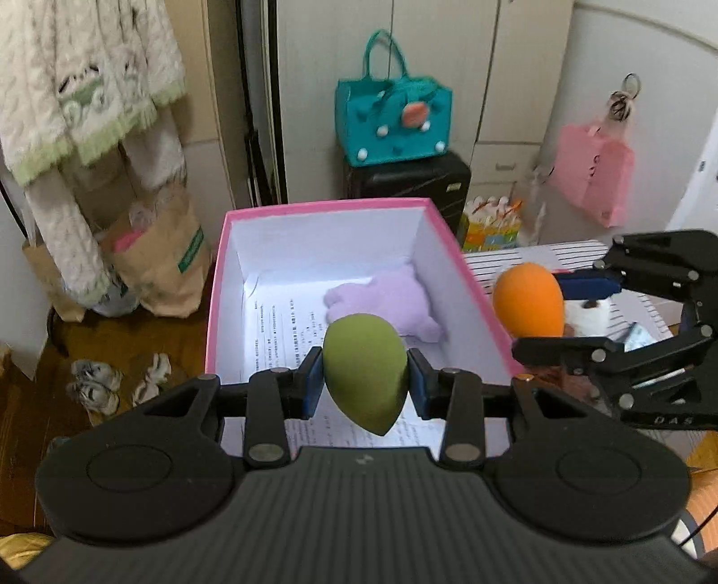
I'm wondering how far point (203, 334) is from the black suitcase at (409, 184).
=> 84.9 centimetres
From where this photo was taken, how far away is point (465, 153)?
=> 111.3 centimetres
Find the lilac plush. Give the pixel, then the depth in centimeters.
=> (395, 301), 33.4 centimetres
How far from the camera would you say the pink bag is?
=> 86.2 centimetres
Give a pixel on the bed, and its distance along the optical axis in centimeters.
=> This image doesn't seem to have a bed in it.
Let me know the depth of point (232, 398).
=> 8.9 centimetres
